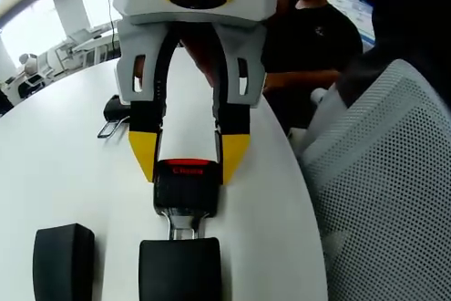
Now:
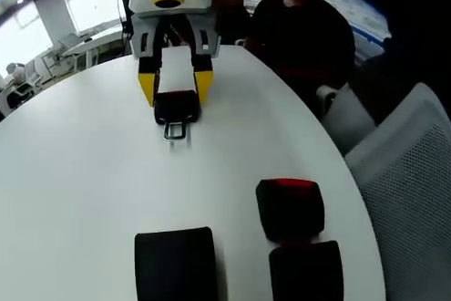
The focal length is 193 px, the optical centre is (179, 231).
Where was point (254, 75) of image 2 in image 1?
hidden
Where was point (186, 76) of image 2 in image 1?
hidden
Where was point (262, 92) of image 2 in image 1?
hidden
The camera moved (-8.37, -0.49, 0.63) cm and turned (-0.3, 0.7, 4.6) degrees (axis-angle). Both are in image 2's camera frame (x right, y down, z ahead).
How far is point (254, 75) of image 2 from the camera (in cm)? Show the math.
Same point in image 1: hidden, so can't triangulate
Estimated depth ≈ 23.6 cm
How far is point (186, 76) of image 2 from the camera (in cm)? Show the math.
Same point in image 1: hidden, so can't triangulate
Estimated depth ≈ 24.6 cm
